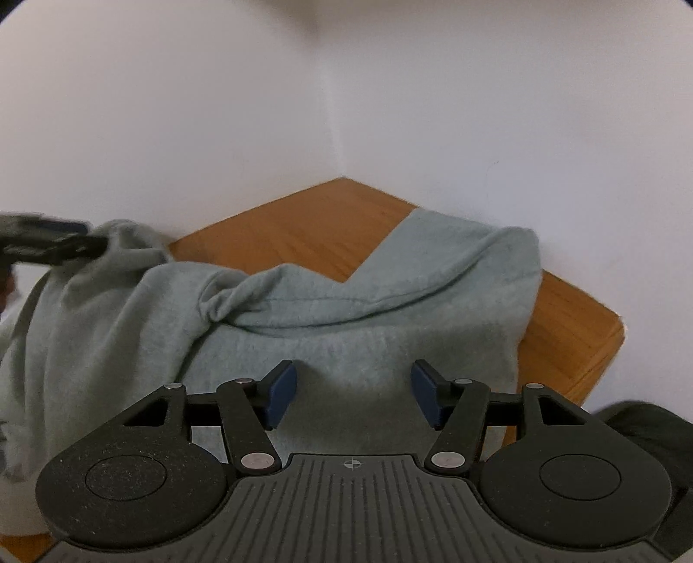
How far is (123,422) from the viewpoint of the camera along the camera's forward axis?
0.062 metres

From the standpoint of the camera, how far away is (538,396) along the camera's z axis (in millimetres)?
78

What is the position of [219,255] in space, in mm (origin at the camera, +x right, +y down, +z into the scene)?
(-146, -38, 338)

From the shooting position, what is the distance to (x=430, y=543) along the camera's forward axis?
0.116ft

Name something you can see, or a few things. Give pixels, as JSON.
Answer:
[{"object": "wooden table", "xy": [298, 225]}]

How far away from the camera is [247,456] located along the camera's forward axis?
5.7 centimetres

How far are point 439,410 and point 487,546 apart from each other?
57mm

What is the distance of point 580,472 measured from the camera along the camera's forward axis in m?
0.044

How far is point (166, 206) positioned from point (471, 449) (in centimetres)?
42.7

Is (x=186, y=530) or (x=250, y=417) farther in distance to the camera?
(x=250, y=417)

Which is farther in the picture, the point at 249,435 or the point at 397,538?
the point at 249,435

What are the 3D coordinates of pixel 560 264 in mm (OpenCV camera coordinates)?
(190, -23, 251)

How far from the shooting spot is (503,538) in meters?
0.034

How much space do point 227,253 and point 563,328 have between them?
0.332m

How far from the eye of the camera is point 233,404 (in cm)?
7.9

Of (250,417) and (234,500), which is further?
(250,417)

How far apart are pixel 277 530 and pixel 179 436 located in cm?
3.4

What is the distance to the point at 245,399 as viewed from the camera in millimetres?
82
